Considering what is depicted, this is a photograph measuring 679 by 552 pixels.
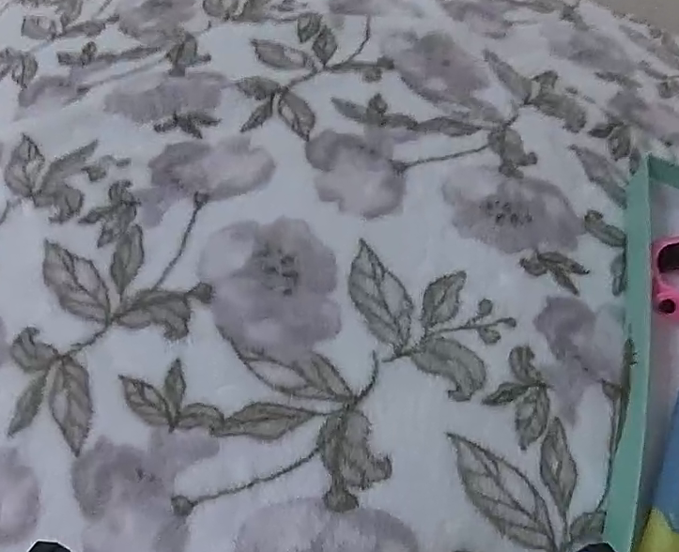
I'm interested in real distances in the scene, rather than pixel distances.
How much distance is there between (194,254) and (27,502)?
0.134m

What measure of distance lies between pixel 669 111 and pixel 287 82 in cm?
26.3

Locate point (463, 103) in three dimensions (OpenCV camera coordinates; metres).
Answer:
(0.074, -0.106, 0.333)

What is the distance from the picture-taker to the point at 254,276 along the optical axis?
25.8 centimetres

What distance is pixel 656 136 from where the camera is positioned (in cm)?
33.5

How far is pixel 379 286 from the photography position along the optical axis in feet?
0.847

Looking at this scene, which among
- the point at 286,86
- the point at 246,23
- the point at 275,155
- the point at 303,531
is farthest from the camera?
the point at 246,23

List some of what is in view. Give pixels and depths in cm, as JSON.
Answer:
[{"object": "bed", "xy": [132, 300], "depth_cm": 24.9}]

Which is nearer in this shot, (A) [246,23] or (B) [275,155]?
(B) [275,155]

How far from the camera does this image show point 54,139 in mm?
307

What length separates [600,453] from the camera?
0.220 meters

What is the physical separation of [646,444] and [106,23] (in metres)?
0.435

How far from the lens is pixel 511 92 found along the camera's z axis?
0.341 metres

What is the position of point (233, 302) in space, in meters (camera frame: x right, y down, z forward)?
(-0.046, 0.011, 0.250)

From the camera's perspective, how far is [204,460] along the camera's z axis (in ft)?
0.691

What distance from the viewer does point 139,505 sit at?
0.199 m

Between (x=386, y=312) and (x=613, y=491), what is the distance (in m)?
0.123

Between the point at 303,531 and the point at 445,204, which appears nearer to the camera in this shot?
the point at 303,531
